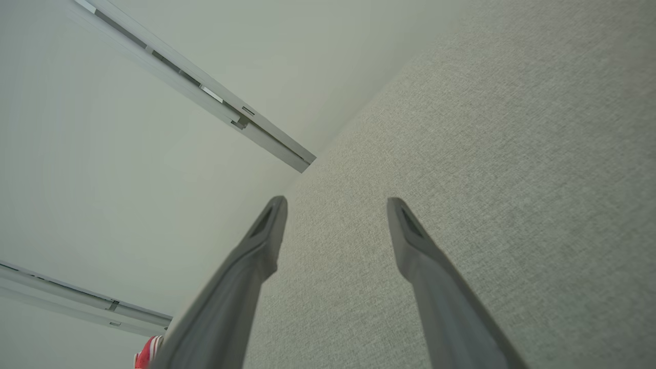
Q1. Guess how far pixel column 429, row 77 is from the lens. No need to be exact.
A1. Approx. 31 cm

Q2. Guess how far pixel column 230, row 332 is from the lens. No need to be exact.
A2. Approx. 6 cm

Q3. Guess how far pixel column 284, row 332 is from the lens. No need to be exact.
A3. Approx. 25 cm

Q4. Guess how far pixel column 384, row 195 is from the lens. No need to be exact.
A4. Approx. 25 cm

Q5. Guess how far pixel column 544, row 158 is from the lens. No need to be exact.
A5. Approx. 16 cm

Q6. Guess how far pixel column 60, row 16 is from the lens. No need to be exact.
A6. Approx. 52 cm

